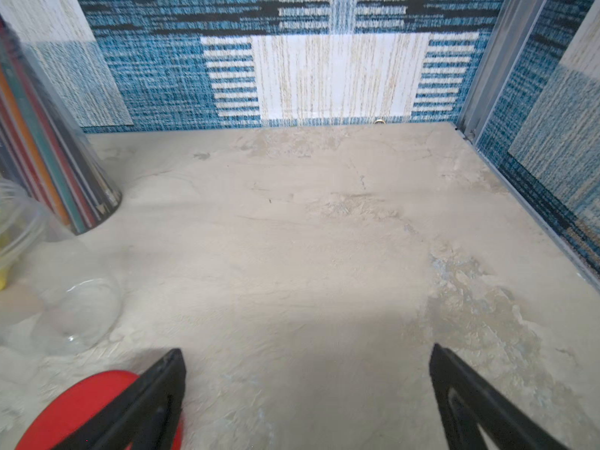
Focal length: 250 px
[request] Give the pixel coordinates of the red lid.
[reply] x=82, y=409
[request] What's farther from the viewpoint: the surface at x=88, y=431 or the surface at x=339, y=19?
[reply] The surface at x=339, y=19.
